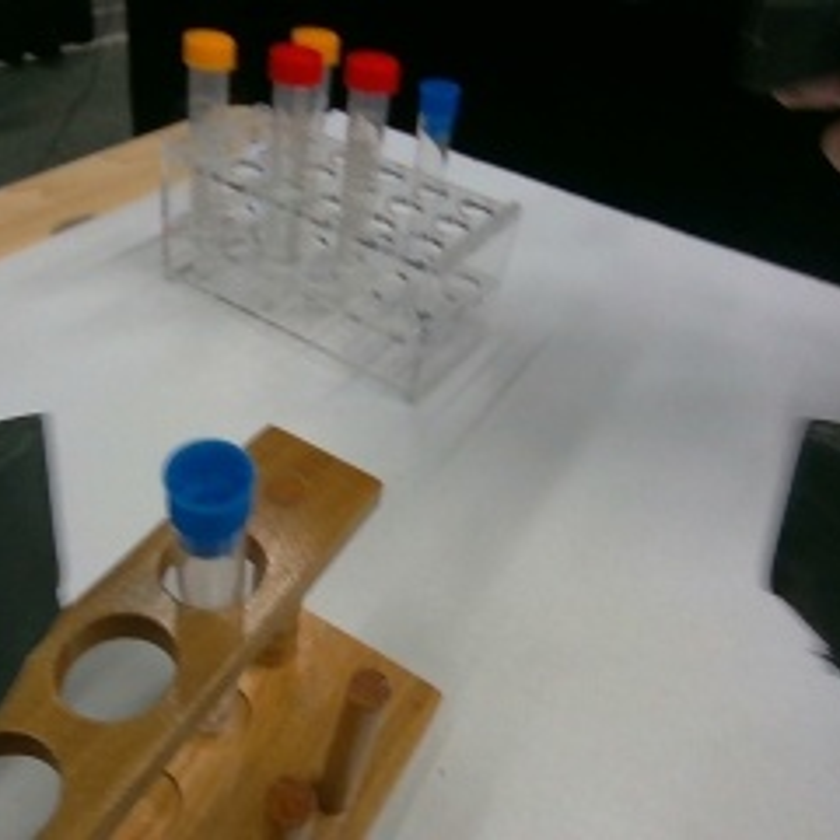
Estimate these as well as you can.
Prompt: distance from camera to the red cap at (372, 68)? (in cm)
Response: 31.1

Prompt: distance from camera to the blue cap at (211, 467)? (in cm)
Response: 13.8

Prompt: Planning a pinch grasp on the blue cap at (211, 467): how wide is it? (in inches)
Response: 0.5

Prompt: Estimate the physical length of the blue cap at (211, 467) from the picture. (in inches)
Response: 0.8

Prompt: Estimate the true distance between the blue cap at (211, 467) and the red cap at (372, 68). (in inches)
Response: 9.2

